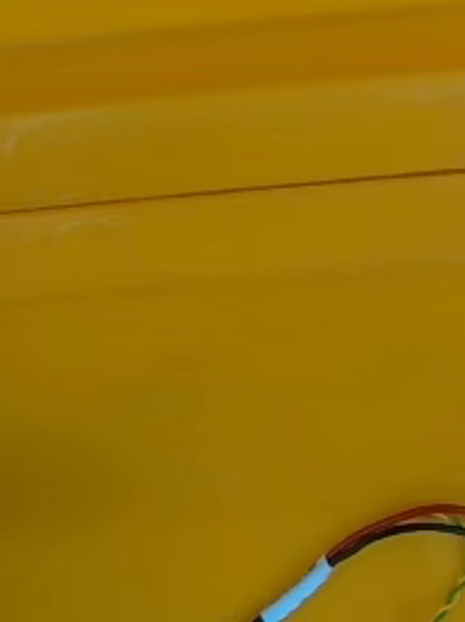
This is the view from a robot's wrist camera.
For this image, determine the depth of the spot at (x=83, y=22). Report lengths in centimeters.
I'd estimate 20.0 centimeters.
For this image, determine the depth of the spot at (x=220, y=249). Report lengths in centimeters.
I'd estimate 15.0 centimeters.
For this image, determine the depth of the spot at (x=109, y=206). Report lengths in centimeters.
I'd estimate 14.8 centimeters.
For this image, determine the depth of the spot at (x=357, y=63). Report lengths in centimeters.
I'd estimate 15.3 centimeters.
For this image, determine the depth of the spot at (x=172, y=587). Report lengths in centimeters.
I'd estimate 24.9 centimeters.
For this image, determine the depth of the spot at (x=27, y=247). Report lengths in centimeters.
I'd estimate 15.1 centimeters.
